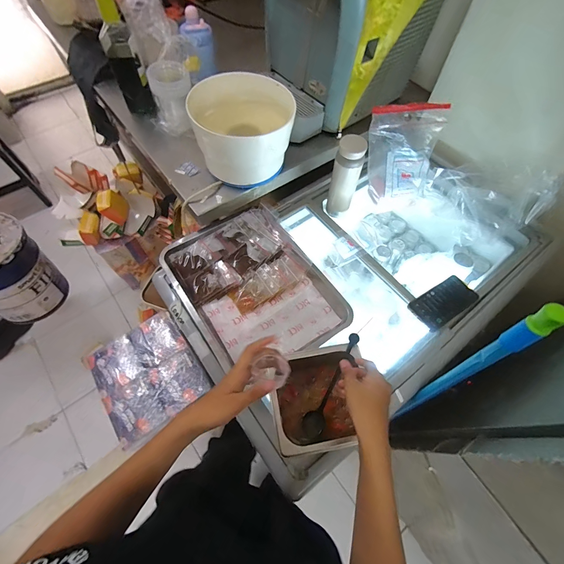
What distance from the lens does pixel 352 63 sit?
2.153 feet

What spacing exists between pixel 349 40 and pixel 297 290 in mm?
542

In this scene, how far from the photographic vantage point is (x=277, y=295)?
691mm

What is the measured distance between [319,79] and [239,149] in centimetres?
32.3

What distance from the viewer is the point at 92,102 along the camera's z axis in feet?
3.089

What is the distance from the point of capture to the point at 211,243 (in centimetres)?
72.6

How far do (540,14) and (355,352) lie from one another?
809mm

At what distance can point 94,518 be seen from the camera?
1.030 ft

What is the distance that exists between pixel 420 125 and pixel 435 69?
28.1cm

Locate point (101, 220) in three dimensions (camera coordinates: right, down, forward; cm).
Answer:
(-79.9, -27.4, 131.8)

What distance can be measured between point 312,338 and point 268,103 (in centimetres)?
53.3

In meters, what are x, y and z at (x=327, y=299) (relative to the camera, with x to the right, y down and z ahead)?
(0.106, 0.041, 0.688)

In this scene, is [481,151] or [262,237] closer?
[262,237]

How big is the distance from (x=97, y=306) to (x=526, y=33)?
1.962m

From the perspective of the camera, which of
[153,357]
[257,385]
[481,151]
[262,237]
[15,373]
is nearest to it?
[257,385]

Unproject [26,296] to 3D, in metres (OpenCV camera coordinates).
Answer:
(-1.019, 0.057, 1.184)

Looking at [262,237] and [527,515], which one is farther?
[262,237]

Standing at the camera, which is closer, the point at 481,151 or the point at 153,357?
the point at 481,151

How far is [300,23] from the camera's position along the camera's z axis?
2.265 ft

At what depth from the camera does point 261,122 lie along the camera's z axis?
0.688m

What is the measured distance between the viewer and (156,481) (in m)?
0.351

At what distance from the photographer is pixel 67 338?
1.619 meters

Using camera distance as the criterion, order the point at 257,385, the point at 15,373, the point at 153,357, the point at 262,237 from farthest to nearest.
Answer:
1. the point at 15,373
2. the point at 153,357
3. the point at 262,237
4. the point at 257,385
